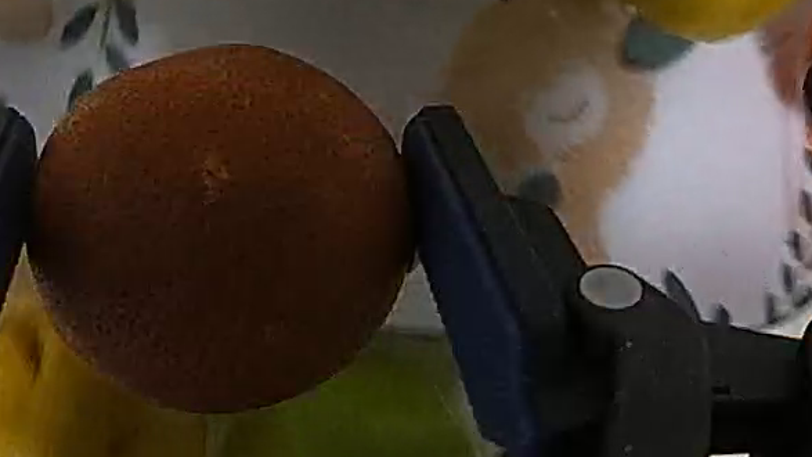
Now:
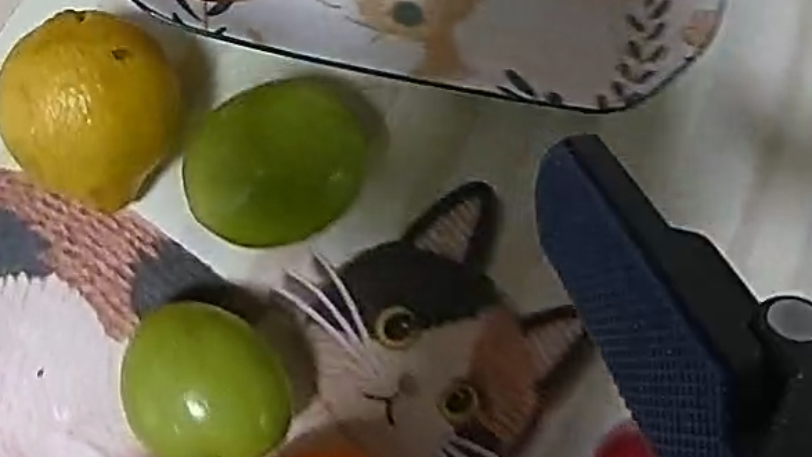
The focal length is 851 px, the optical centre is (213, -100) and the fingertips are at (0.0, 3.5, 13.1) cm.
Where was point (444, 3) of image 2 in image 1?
[591, 167]
